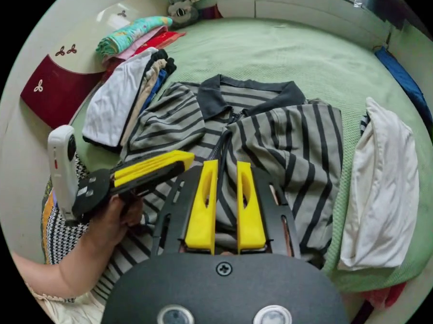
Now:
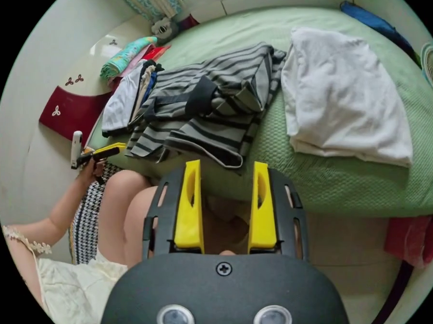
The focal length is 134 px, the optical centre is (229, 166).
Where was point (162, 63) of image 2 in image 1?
[174, 56]
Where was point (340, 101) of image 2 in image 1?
[386, 230]
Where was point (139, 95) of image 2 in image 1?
[138, 100]
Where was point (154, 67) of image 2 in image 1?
[164, 62]
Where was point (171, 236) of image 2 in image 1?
on the gripper
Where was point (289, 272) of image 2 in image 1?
on the gripper
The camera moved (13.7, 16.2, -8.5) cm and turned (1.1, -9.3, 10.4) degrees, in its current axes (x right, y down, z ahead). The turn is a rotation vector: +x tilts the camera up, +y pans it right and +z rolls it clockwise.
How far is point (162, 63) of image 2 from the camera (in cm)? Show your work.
In image 1: (174, 56)
Lens distortion: too large to triangulate
Estimated depth ≈ 67.7 cm
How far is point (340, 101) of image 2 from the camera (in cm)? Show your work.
In image 1: (386, 230)
Lens distortion: too large to triangulate
Estimated depth ≈ 14.9 cm
